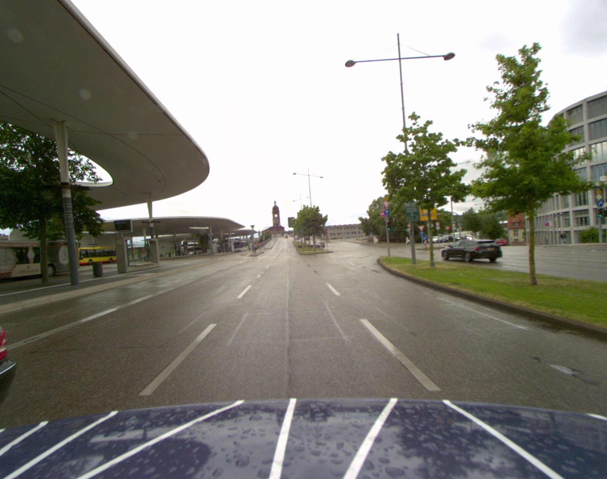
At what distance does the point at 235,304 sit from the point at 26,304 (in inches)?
250

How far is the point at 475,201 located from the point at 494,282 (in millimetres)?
2873

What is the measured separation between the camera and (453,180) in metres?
14.6

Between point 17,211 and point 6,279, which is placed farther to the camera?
point 6,279

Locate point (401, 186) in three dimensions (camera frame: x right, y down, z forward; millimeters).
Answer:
(5173, -2761, 16128)

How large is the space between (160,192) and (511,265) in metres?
28.2

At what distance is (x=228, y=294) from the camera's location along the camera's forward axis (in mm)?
10481

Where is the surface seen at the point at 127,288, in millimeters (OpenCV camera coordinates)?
(-7784, 2176, 12862)

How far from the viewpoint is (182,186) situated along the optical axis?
27353 millimetres

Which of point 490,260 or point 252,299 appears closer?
point 252,299

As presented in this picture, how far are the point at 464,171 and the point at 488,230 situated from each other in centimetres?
4773

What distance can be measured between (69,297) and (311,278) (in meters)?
9.68

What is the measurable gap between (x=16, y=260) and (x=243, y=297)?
67.4 ft

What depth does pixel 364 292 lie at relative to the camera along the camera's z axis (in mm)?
10186

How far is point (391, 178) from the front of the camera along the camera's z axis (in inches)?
610

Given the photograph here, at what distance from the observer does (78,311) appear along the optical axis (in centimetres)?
822

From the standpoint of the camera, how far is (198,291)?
11621 millimetres

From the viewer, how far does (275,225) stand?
2819 inches

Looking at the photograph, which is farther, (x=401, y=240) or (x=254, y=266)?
(x=401, y=240)

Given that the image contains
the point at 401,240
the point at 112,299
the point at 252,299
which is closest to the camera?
the point at 252,299

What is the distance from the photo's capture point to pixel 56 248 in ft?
77.1

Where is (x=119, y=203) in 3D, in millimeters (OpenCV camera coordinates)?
(-19865, -3920, 31706)

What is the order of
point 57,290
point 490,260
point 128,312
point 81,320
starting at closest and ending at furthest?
point 81,320, point 128,312, point 57,290, point 490,260
